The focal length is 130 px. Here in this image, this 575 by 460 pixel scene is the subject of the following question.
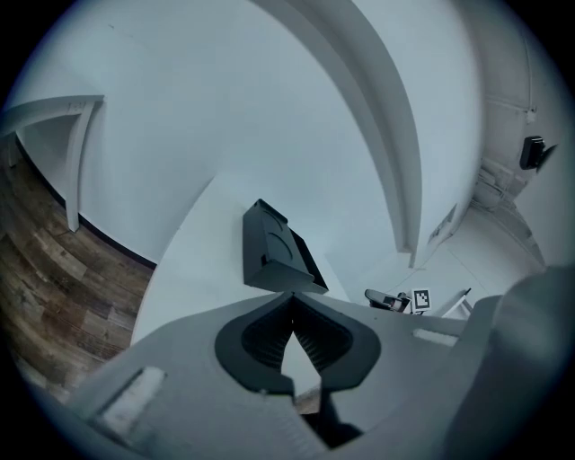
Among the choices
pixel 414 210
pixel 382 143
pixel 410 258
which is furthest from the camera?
pixel 410 258

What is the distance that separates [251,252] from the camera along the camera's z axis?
255 millimetres

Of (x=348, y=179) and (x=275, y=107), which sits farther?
(x=348, y=179)

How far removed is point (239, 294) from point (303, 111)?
0.540 m

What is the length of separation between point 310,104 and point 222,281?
55.3 centimetres

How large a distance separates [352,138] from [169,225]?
0.847 m

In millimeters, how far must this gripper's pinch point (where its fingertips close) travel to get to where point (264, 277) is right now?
131

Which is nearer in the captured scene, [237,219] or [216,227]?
[216,227]

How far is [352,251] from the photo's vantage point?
36.47 inches

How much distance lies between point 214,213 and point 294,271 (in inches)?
8.83

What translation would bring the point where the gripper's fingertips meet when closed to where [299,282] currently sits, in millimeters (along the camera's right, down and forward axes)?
(16, 61, 159)

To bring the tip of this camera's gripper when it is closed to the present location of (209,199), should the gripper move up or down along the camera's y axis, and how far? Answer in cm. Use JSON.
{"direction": "up", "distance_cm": 12.4}

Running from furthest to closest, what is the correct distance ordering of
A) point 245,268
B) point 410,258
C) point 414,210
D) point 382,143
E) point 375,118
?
point 410,258
point 414,210
point 382,143
point 375,118
point 245,268

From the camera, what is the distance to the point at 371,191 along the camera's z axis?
633 mm

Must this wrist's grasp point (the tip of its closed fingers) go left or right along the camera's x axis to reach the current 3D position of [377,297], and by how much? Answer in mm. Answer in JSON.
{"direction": "right", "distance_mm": 269}

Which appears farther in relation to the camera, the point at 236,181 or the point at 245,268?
the point at 236,181

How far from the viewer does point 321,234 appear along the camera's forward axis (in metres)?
0.740

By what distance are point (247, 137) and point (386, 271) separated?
1.913 meters

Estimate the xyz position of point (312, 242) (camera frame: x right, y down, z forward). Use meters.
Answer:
(0.136, 0.082, 0.760)

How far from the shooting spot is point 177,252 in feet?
0.543

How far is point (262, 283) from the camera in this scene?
238mm

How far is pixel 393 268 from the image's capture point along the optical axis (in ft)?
4.696

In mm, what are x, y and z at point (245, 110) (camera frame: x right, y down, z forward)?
(-132, -367, 334)

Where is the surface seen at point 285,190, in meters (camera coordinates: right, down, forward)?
(-0.012, -0.149, 0.537)

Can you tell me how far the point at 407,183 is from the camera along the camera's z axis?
1.930ft

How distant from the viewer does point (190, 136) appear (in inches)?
13.22

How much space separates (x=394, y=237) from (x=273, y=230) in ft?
3.841
